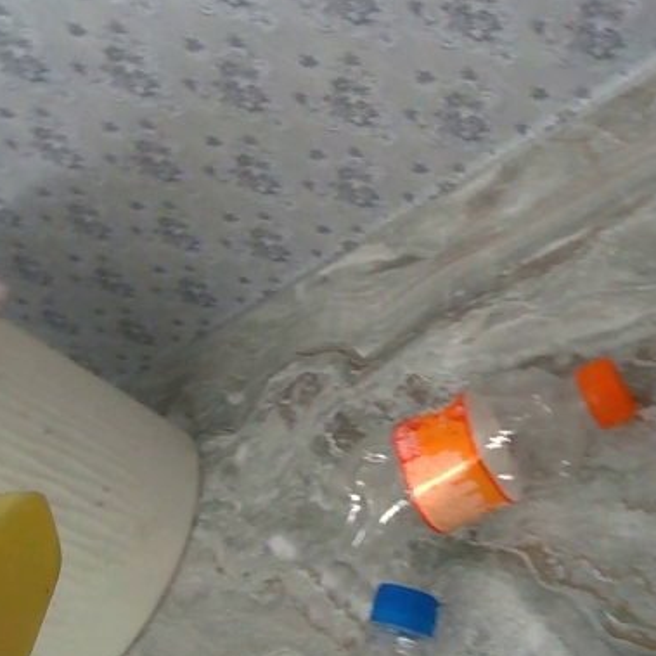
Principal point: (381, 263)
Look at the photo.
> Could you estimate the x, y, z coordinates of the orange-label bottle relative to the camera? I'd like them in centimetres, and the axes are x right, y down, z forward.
[3.4, 10.5, 31.5]
